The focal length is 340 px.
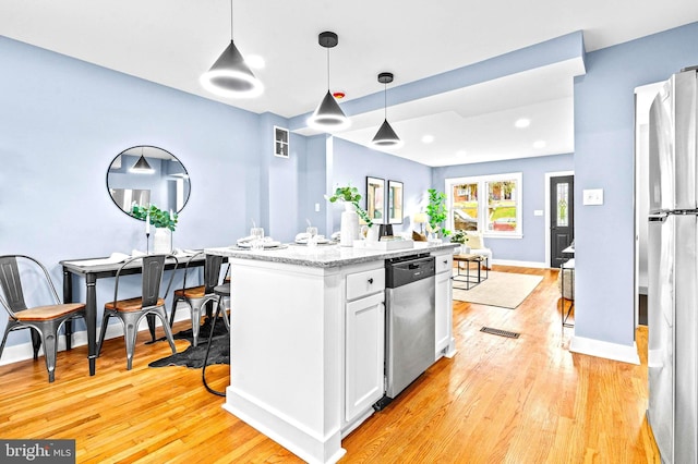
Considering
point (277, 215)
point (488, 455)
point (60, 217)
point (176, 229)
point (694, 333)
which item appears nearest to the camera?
point (694, 333)

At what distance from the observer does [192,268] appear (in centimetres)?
396

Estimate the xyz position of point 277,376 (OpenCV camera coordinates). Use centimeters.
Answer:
(-37, 75, 179)

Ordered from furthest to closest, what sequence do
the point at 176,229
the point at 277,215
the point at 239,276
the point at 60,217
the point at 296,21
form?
the point at 277,215 → the point at 176,229 → the point at 60,217 → the point at 296,21 → the point at 239,276

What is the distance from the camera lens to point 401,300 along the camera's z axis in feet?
6.77

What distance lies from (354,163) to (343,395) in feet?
17.2

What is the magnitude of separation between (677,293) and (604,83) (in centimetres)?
218

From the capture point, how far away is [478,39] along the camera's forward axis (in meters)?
2.81

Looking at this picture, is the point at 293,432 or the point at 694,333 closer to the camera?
the point at 694,333

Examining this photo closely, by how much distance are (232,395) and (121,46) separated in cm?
294

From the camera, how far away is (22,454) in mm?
1671

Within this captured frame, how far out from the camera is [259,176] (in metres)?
4.70

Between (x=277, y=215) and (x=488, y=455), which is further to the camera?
(x=277, y=215)

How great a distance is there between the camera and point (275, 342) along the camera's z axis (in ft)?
5.90

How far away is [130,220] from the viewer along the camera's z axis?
3488 millimetres

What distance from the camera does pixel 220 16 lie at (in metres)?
2.49

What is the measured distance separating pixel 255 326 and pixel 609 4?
313 cm

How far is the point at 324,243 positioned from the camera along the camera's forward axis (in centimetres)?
289

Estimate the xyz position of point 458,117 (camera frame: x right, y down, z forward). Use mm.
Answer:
(1562, -1639, 4891)

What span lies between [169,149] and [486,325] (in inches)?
155

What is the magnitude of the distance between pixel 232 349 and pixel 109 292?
2.02m

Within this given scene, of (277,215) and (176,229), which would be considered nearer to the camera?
(176,229)

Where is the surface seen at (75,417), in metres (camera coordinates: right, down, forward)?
(-1.57, 1.07, 1.98)
